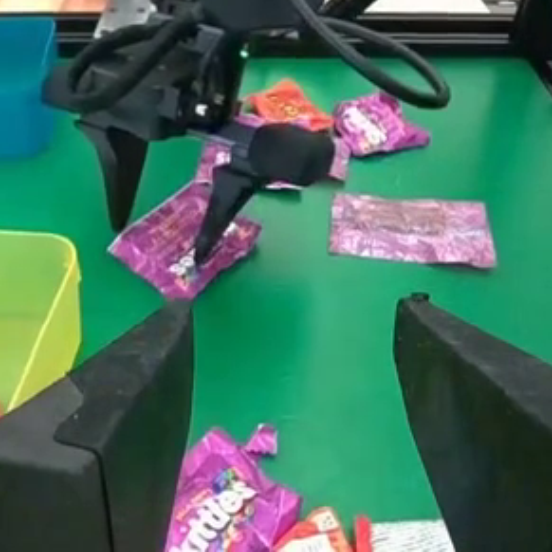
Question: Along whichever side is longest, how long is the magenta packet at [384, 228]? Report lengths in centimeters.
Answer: 10.9 centimeters

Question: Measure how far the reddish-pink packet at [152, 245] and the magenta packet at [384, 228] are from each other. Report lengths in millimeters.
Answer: 162 millimeters

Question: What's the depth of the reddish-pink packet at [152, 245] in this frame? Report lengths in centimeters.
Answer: 41.6 centimeters

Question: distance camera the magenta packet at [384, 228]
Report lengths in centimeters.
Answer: 43.4 centimeters

